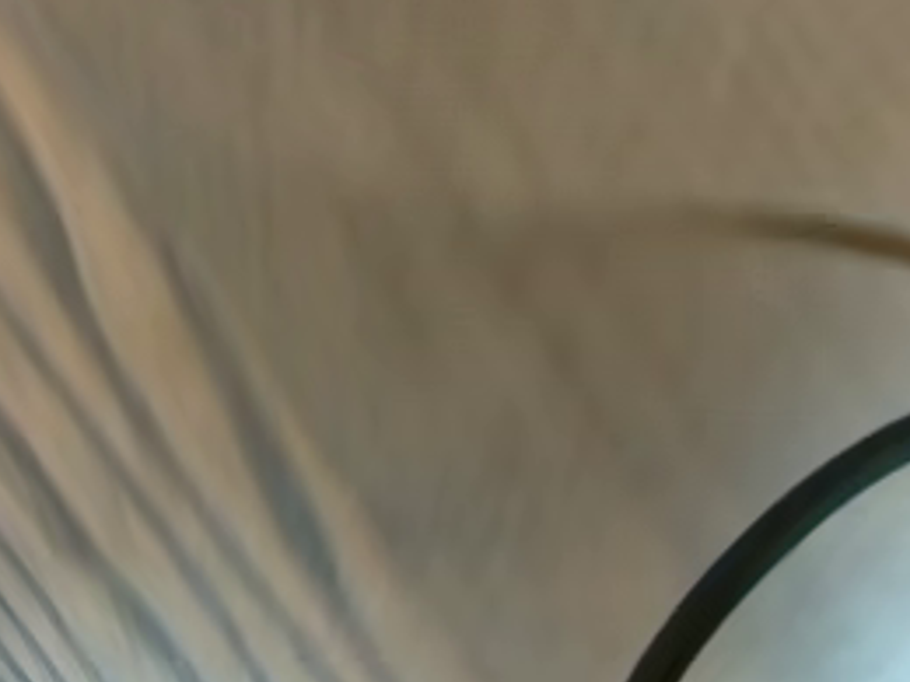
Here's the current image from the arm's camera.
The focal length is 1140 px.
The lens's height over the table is 140 millimetres.
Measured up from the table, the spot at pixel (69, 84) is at 0 millimetres.
